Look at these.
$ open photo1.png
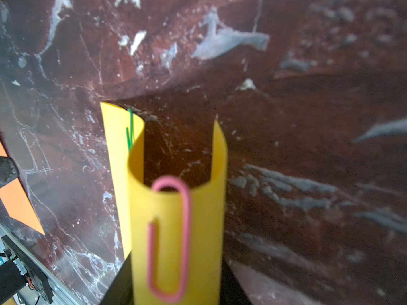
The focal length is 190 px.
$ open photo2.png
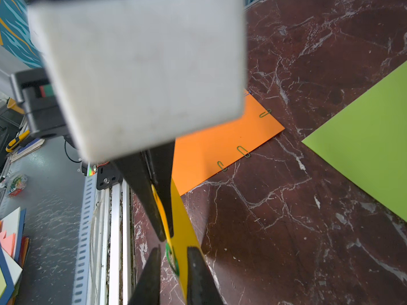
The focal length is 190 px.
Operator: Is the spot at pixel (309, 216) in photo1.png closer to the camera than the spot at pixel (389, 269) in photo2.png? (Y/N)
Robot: Y
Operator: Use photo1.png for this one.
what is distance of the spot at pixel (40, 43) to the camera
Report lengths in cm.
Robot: 10.9
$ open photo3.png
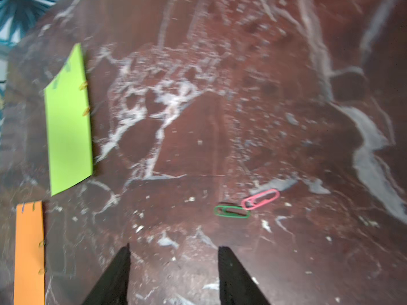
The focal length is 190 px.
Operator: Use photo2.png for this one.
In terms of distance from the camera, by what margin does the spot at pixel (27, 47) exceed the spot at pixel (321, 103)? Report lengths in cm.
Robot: 15.0
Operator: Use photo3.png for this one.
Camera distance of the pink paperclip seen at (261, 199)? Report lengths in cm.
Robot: 15.9
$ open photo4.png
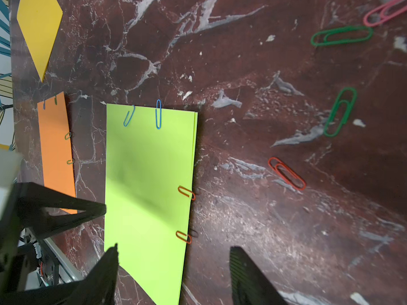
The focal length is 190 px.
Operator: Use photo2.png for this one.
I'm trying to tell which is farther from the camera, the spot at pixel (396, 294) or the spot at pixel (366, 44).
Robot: spot at pixel (366, 44)
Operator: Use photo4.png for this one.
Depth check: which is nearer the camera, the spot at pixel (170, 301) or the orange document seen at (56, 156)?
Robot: spot at pixel (170, 301)
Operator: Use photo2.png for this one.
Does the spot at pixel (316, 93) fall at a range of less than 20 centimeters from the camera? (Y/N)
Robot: N
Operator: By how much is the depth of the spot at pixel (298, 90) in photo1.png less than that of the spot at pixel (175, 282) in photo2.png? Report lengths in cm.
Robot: 23.1
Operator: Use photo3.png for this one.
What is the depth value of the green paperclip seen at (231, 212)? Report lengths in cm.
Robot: 16.9
